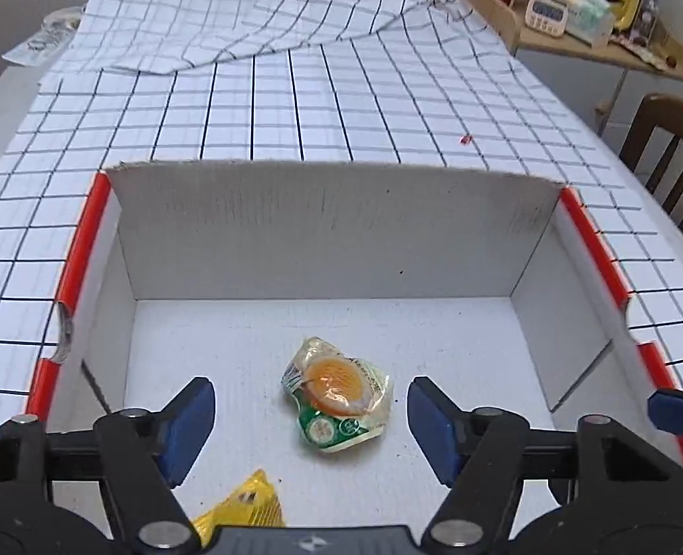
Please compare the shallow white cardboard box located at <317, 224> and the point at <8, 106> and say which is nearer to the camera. The shallow white cardboard box located at <317, 224>.
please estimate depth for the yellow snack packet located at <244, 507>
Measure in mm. 201 mm.
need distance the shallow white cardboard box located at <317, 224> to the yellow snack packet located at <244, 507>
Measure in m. 0.16 m.
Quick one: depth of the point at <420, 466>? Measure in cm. 27 cm.
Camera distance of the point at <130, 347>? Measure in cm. 29 cm.
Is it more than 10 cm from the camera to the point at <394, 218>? Yes.
